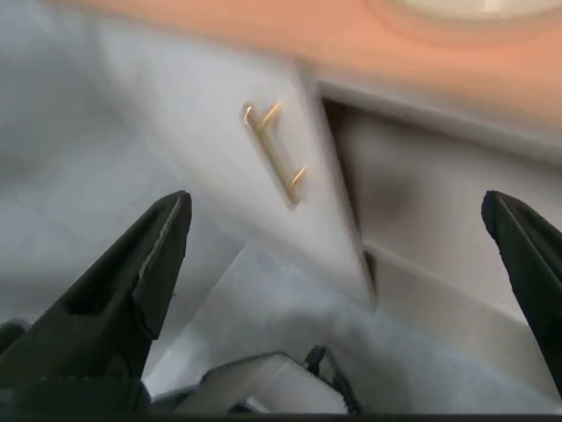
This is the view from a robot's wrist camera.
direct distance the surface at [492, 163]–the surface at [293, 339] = 584 millimetres
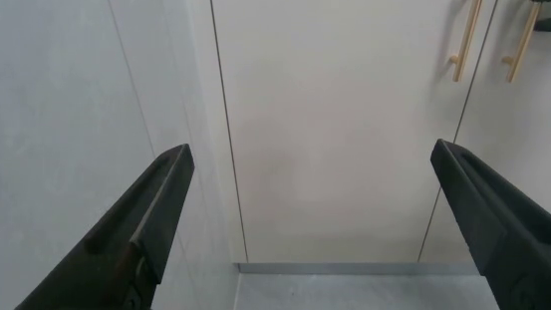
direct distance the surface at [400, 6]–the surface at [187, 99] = 328 millimetres
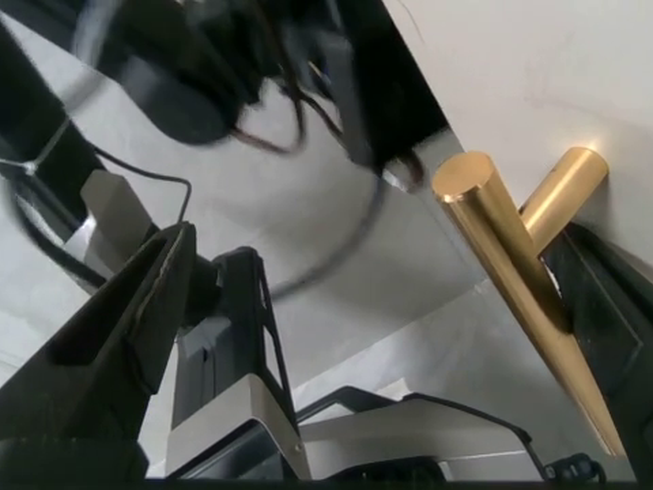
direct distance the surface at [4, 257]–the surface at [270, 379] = 495 millimetres
